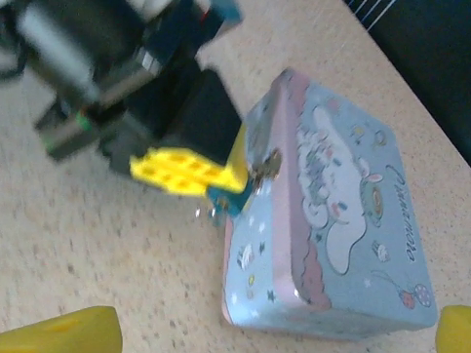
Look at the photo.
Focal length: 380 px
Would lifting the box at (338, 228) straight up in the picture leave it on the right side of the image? Yes.
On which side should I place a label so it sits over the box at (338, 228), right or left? Right.
